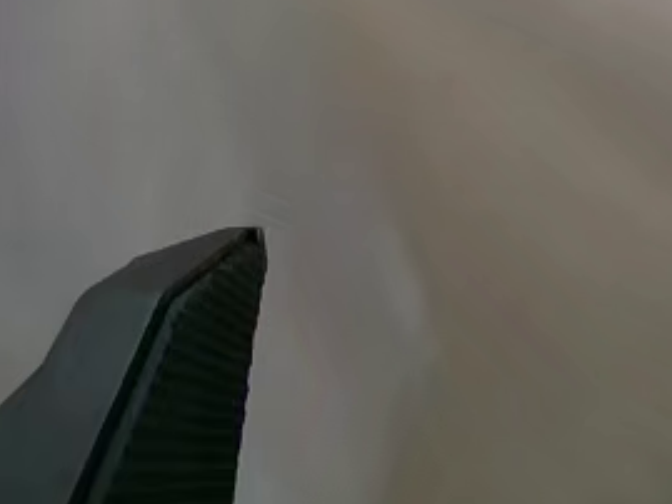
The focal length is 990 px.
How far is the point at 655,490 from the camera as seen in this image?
0.217 m

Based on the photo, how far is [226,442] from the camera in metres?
0.090

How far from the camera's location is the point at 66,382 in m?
0.072

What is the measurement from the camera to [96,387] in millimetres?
71
